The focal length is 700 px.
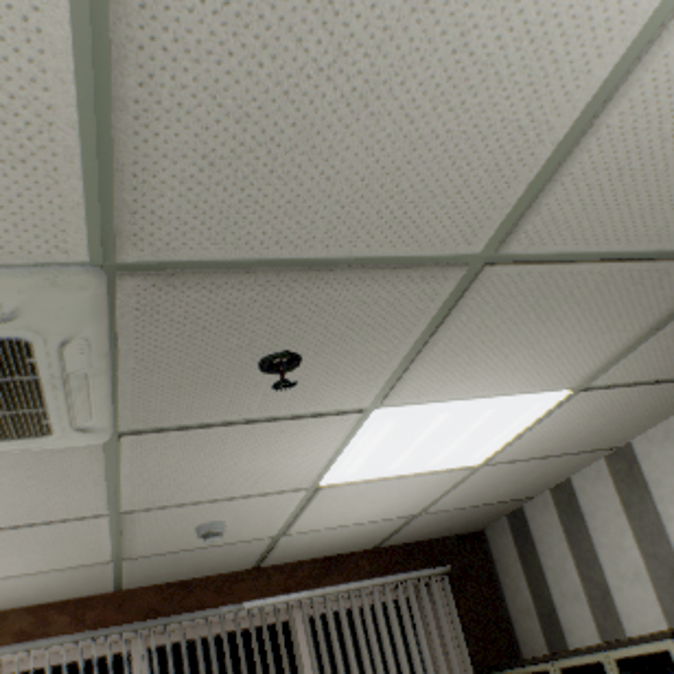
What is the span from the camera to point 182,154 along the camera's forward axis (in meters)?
1.39

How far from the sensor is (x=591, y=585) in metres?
4.58

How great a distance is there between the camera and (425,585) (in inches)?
212

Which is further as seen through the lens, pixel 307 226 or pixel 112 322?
pixel 112 322

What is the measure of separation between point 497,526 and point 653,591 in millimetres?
1696

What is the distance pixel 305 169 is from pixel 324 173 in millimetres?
47

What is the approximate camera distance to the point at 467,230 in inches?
72.0

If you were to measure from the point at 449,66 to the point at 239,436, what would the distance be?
1.76 meters

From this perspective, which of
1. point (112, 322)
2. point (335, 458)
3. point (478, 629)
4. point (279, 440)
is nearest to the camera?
point (112, 322)

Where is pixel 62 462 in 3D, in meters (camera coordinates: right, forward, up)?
(-1.03, 2.59, -0.48)

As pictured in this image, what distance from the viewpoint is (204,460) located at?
2.90 m

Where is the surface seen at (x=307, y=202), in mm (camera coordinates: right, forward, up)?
(-66, 1591, 292)

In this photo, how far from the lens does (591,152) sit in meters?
1.66

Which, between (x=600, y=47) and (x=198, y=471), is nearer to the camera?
(x=600, y=47)

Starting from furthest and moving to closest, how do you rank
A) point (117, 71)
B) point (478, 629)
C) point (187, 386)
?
1. point (478, 629)
2. point (187, 386)
3. point (117, 71)

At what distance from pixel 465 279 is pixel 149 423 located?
3.93 ft

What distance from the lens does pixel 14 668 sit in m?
4.64

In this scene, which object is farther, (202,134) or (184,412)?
(184,412)

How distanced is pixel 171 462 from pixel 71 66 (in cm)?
194

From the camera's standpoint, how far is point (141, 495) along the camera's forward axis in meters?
3.13

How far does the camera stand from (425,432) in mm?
3198

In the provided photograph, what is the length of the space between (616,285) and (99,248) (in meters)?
1.59

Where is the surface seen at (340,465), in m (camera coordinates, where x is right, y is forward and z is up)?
(0.02, 3.36, -0.63)
